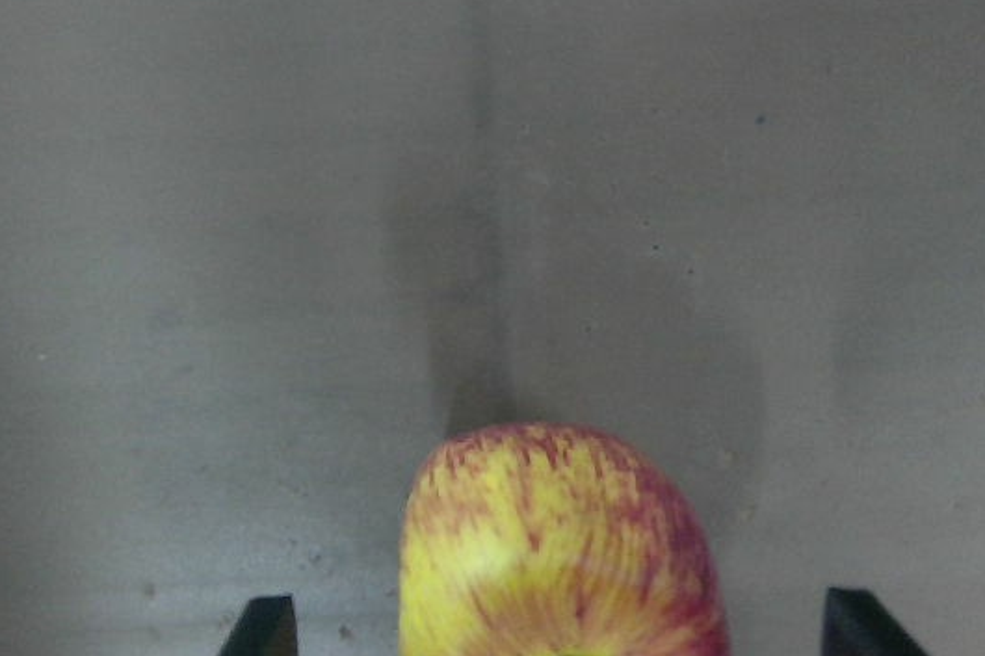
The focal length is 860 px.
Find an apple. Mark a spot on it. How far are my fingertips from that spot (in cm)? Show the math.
Where the fingertips would meet: pixel (554, 616), depth ≈ 16.0 cm
Apple: pixel (564, 619), depth ≈ 13.4 cm
Forward = object depth - fingertip depth = 13.4 - 16.0 = -2.6 cm
Right of the fingertips ≈ -0.1 cm
Down from the fingertips ≈ -0.9 cm
Total distance = sqrt(forward^2 + right^2 + down^2) = sqrt((-2.6)^2 + (-0.1)^2 + (-0.9)^2) = 2.8 cm
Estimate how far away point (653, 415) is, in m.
0.194
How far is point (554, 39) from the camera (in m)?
0.187
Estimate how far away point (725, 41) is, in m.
0.187
